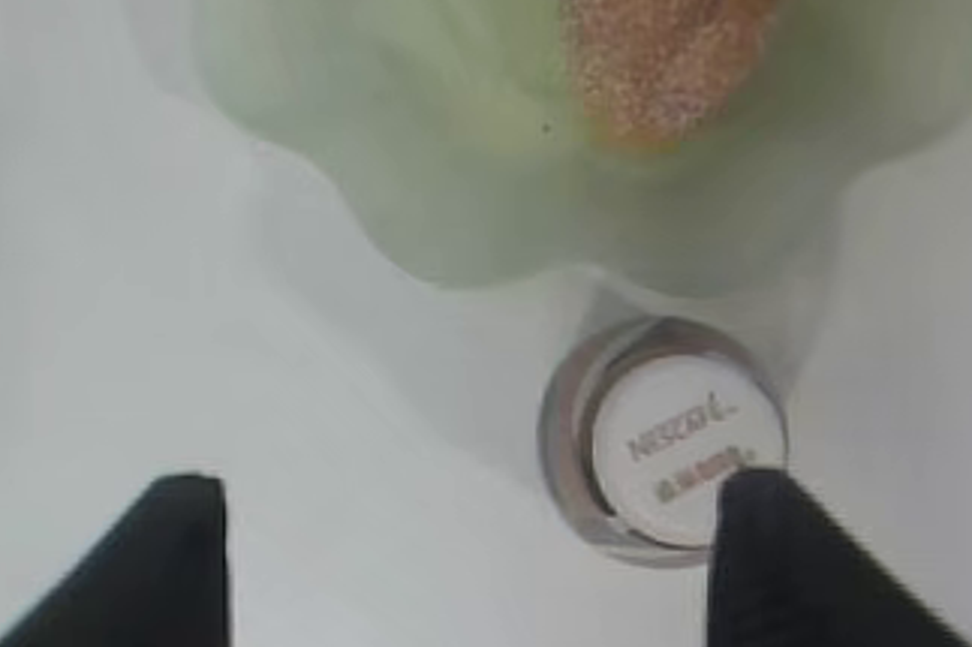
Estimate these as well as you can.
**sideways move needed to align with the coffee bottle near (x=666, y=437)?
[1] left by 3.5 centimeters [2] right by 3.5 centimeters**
2

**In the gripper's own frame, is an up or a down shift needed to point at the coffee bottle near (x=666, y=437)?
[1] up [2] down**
2

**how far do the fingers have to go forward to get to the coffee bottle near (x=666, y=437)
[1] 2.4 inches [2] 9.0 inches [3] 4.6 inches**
3

